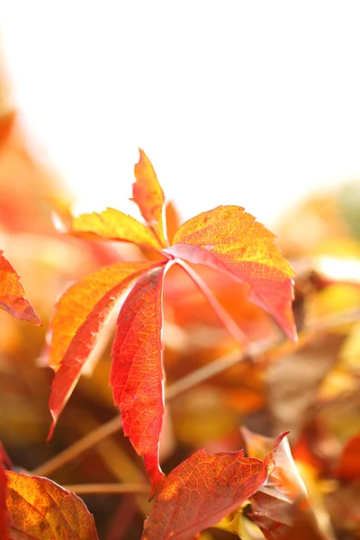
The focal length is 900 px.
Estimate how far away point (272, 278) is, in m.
0.28
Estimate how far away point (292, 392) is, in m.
0.41
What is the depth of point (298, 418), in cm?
40.7
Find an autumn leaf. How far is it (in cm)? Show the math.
Pixel: (144, 301)
Edge pixels: (52, 426), (233, 207)
Apparent span = √((233 - 52)² + (426 - 207)²) = 284 px
Physical span ≈ 8.8 cm
Depth = focal length · physical span / apparent span = 900 · 8.8 / 284 = 27.9 cm
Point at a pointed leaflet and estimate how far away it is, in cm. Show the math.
Pixel: (140, 369)
Edge pixels: (140, 277), (153, 491)
Apparent span = √((153 - 140)² + (491 - 277)²) = 214 px
Physical span ≈ 6.5 cm
Depth = focal length · physical span / apparent span = 900 · 6.5 / 214 = 27.3 cm
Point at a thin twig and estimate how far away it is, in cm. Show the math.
Pixel: (107, 488)
Edge pixels: (64, 488), (148, 488)
Apparent span = 148 - 64 = 84 px
Physical span ≈ 3.2 cm
Depth = focal length · physical span / apparent span = 900 · 3.2 / 84 = 34.3 cm
